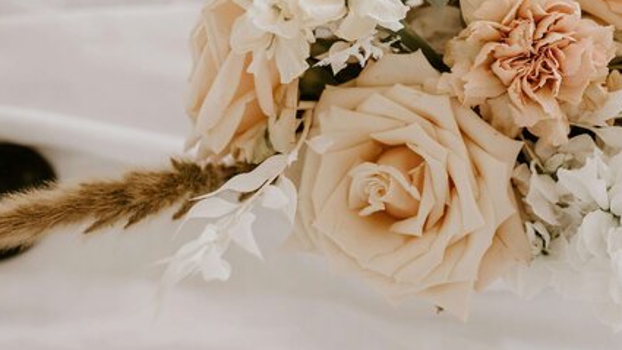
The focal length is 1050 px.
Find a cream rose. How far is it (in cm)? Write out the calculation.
Location: (409, 188)
Opposite edges: (338, 88), (479, 287)
Size in pixels = √((479 - 338)² + (287 - 88)²) = 244 px
Physical size ≈ 8.9 cm
Depth = focal length × physical size / size in pixels = 1050 × 8.9 / 244 = 38.3 cm
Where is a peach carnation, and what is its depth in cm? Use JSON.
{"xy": [527, 53], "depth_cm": 36.3}
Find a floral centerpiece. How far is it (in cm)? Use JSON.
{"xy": [505, 57], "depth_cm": 36.7}
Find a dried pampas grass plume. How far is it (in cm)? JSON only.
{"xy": [70, 210], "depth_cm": 39.9}
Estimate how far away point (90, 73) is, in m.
0.632
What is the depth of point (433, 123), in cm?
38.2
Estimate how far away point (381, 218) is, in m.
0.395
